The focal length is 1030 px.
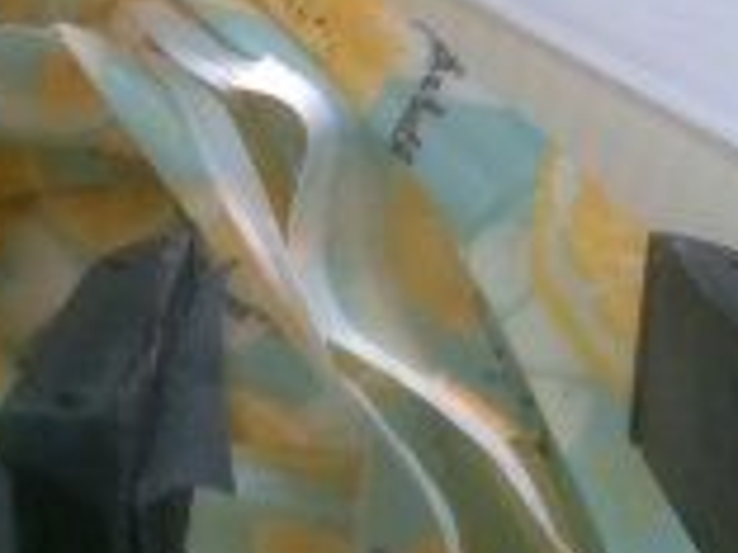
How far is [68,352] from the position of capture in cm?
7.9

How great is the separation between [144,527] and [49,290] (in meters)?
0.18

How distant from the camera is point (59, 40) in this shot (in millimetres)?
197

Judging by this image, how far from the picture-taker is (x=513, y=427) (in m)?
0.15

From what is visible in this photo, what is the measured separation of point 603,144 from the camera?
0.21 m

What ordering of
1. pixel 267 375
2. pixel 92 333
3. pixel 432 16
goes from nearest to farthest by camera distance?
pixel 92 333, pixel 267 375, pixel 432 16

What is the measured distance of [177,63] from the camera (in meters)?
0.17

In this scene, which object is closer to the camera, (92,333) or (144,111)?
(92,333)

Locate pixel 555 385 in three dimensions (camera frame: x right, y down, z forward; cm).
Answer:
(2.6, 1.5, 14.4)

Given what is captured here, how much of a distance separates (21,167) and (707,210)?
16.3 cm

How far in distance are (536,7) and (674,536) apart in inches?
6.93

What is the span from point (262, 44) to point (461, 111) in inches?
1.38

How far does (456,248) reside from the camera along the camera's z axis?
156mm

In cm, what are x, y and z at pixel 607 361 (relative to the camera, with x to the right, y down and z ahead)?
(3.3, 1.2, 14.4)

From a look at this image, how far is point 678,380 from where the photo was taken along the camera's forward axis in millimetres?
93

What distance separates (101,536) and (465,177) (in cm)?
9.6

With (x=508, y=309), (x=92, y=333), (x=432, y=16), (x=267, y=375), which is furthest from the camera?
(x=432, y=16)

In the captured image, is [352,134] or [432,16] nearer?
[352,134]

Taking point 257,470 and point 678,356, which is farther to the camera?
point 257,470

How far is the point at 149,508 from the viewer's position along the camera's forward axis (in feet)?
0.25

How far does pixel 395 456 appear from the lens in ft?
0.46

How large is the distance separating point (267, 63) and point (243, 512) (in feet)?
0.26

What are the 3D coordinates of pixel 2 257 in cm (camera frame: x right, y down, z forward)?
(-9.2, -0.5, 25.5)
